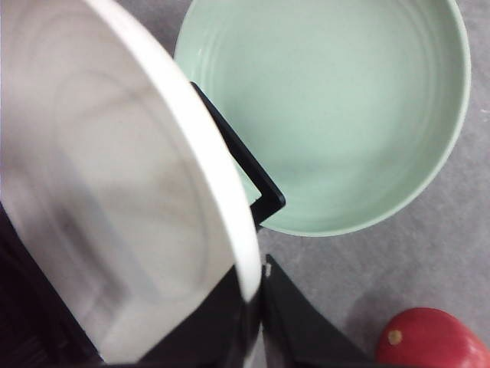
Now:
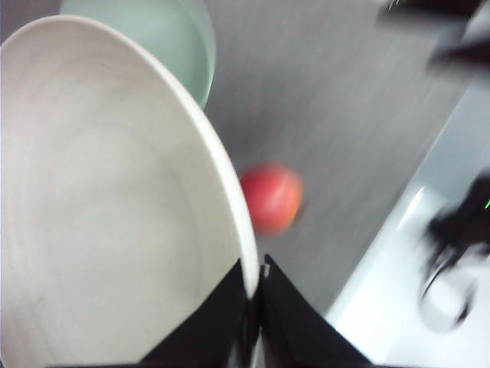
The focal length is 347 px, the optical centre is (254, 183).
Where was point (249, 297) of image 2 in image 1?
on the gripper
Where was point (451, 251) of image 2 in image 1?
out of view
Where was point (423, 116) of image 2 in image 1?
out of view
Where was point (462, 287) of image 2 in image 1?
out of view
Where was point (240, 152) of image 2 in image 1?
[387, 244]
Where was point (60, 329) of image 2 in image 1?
out of view
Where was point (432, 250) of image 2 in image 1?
out of view
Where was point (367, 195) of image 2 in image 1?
out of view
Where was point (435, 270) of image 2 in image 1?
out of view
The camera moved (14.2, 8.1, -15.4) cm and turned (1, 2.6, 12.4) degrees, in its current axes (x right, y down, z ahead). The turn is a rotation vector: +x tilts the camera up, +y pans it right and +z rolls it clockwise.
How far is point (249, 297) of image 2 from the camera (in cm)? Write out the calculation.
Match in image 1: it moves with the camera, so can't triangulate
Estimated depth ≈ 10.2 cm
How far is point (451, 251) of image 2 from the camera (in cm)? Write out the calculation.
Match in image 1: out of view, so can't triangulate
Estimated depth ≈ 47.7 cm
